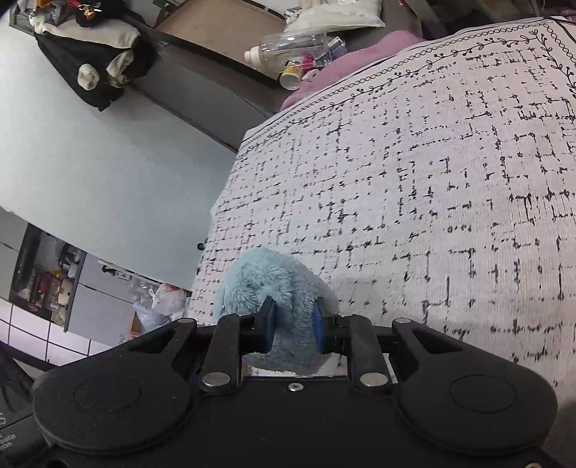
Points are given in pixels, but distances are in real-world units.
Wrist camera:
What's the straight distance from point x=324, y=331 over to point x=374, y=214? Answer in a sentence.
They're about 0.216 metres apart.
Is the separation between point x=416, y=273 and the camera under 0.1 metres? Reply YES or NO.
NO
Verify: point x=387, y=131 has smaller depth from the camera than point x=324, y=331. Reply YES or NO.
NO
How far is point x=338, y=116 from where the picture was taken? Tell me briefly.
Close to 0.396 metres.
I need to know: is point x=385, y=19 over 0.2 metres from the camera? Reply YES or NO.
YES
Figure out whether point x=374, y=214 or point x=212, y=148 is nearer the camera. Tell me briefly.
Looks like point x=374, y=214.
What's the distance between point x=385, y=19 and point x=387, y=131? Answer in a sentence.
I get 0.464 metres.
